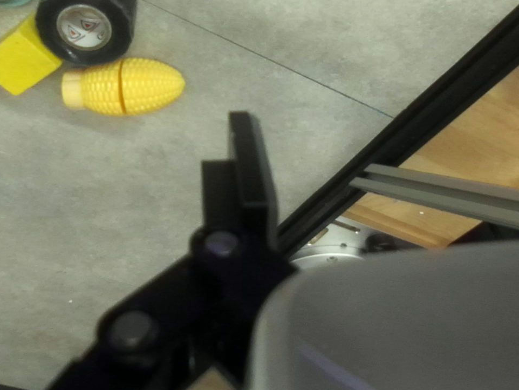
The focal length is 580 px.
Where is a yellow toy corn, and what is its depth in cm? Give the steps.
Pixel: (124, 87)
Endpoints: (61, 86), (184, 86)
Size in pixels = 184 − 61 = 123 px
Actual size ≈ 7.9 cm
Distance from the camera = focal length × actual size / size in pixels = 580 × 7.9 / 123 = 37.3 cm
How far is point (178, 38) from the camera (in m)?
0.37
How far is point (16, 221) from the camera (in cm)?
51.3
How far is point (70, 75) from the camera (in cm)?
37.1
